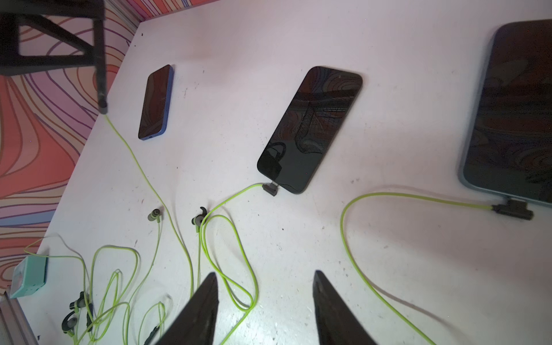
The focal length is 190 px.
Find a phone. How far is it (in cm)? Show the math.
Location: (313, 118)
Opposite edges: (276, 183), (340, 70)
Apparent size = √((340 − 276)² + (183 − 70)²) = 130 px
True size ≈ 15.2 cm
Depth = focal length × true size / apparent size = 190 × 15.2 / 130 = 22.2 cm
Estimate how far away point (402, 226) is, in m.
0.177
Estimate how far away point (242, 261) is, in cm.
23.2
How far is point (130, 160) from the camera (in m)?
0.388
